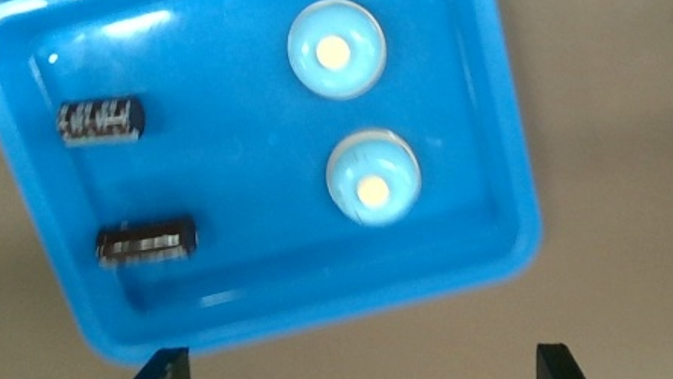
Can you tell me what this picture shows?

A blue tray on a brownish surface holds two dark cylindrical parts and two shiny round objects with pale centers, with dark gripper tips at the bottom edge.

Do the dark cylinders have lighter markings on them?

Yes, both dark cylinders have pale markings along their sides.

Moving forward 4 inches along where it's aimed, does the hand stay short of the bells @ (337, 49)? (yes/no)

yes

How far does the TCP still need to travel forward to reach the level of the capacitors @ (102, 119) in inches? No need to be exact. Leave out the unit.

9

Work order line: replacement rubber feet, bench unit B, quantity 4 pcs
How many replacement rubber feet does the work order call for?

The work order calls for 4 pcs.

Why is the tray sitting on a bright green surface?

The surface under the tray is actually a brownish tan, not bright green.

